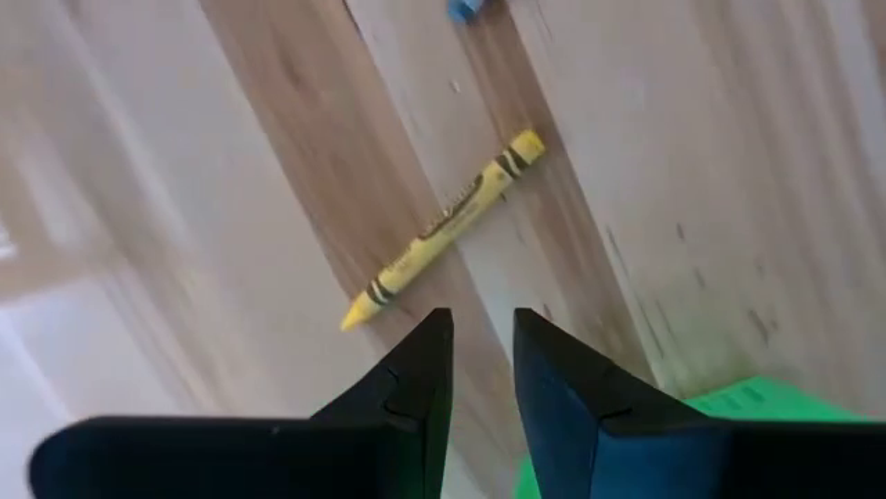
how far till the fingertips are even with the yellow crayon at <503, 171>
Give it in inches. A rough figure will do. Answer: 2 inches
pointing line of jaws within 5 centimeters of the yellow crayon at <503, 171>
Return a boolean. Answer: true
